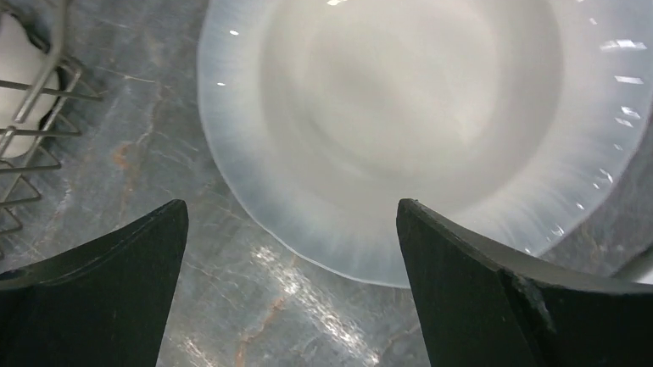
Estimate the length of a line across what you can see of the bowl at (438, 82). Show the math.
Actual size ≈ 20.4 cm
Opposite edges: (202, 123), (646, 123)
Size in pixels = 646 - 202 = 444 px
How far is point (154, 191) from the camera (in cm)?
25.3
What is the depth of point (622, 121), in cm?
15.7
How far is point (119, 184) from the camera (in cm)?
25.8
